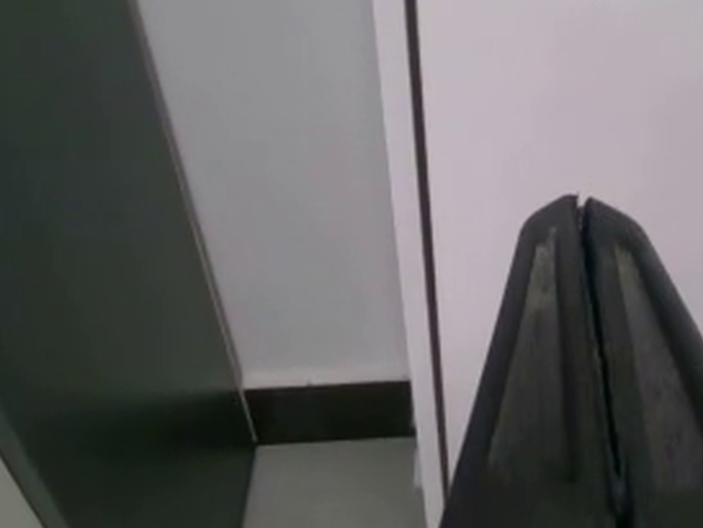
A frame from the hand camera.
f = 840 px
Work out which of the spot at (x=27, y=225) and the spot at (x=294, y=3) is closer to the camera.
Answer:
the spot at (x=27, y=225)
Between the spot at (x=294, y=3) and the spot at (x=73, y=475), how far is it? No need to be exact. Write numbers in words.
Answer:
twenty-seven centimetres
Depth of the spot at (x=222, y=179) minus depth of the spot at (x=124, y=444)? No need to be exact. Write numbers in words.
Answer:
eleven centimetres
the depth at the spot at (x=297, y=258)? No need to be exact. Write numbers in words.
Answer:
sixty centimetres
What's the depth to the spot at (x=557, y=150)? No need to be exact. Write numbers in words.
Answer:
twenty-five centimetres
